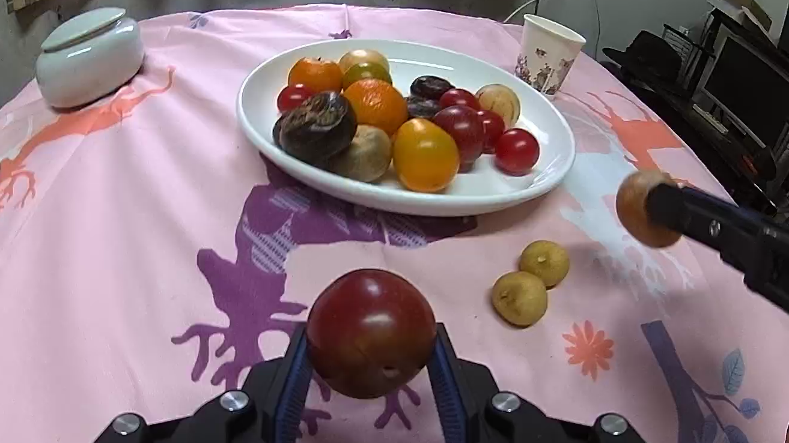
To fit around the dark red fruit at <369, 332>, the fingers should spread 1.5 inches.
Depth comparison of the brown round fruit at <633, 191> and the white plate: the farther is the white plate.
Relative to the camera, the dark red fruit at <369, 332> sits at a depth of 3.8 inches.
